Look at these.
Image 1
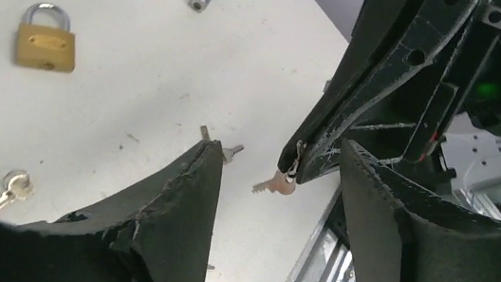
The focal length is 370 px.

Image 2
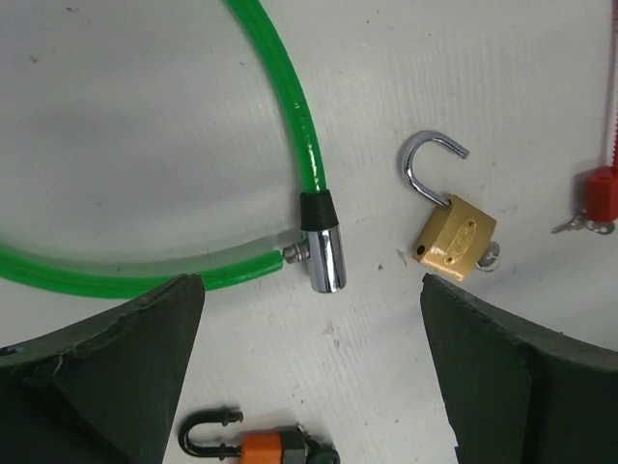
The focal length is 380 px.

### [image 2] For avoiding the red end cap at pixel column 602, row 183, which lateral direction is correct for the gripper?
left

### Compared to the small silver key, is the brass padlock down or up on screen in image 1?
up

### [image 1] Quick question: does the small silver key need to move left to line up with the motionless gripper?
No.

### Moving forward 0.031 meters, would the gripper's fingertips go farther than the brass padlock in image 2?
No.

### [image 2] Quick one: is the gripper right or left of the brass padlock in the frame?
left

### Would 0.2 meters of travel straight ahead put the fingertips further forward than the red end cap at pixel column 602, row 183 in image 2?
Yes.

